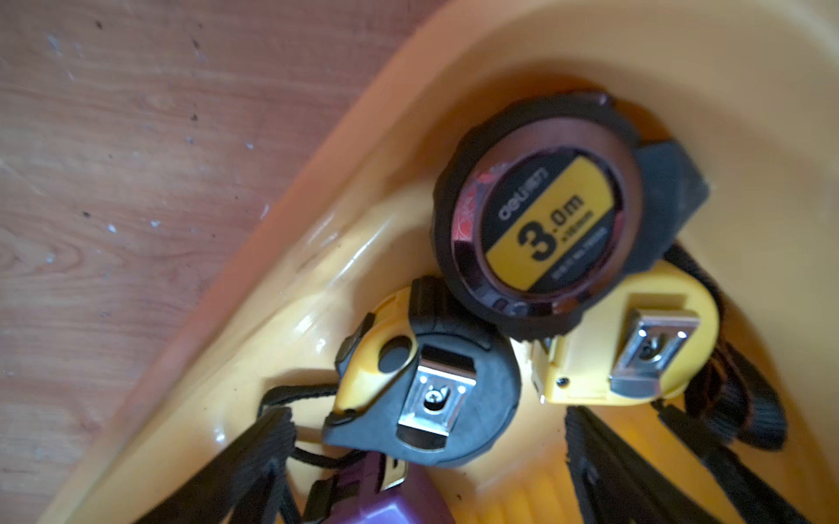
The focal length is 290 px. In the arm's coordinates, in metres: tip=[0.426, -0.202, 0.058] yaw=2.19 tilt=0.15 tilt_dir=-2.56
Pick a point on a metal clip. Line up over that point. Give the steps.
Metal clip: pixel (422, 385)
Where the gripper would land: (421, 418)
Offset right in the picture: about 0.000 m
Offset up in the picture: about 0.014 m
Picture right, in the arm's axes = (cos(yaw), sin(yaw)) = (cos(2.19), sin(2.19)) = (-0.580, 0.814)
Picture up, in the arm's axes = (-sin(yaw), cos(yaw)) = (-0.814, -0.580)
Move = offset right * picture right + offset up * picture up = 0.000 * (-0.580, 0.814) + 0.014 * (-0.814, -0.580) = (-0.011, -0.008) m
Goal = tip + move = (0.426, -0.202) + (-0.011, -0.008) = (0.415, -0.210) m
Distance to move = sqrt((-0.011)^2 + (-0.008)^2) = 0.014 m
Lined up before moving (within 0.02 m)? 0.014 < 0.02, so yes
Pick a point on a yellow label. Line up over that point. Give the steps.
Yellow label: pixel (544, 217)
Where the gripper would land: (421, 418)
Offset right in the picture: about 0.030 m
Offset up in the picture: about 0.063 m
Picture right, in the arm's axes = (cos(yaw), sin(yaw)) = (cos(2.19), sin(2.19)) = (-0.580, 0.814)
Picture up, in the arm's axes = (-sin(yaw), cos(yaw)) = (-0.814, -0.580)
Move = offset right * picture right + offset up * picture up = 0.030 * (-0.580, 0.814) + 0.063 * (-0.814, -0.580) = (-0.069, -0.012) m
Goal = tip + move = (0.426, -0.202) + (-0.069, -0.012) = (0.357, -0.214) m
Distance to move = sqrt((-0.069)^2 + (-0.012)^2) = 0.070 m
Lined up before moving (within 0.02 m)? 0.070 >= 0.02, so no
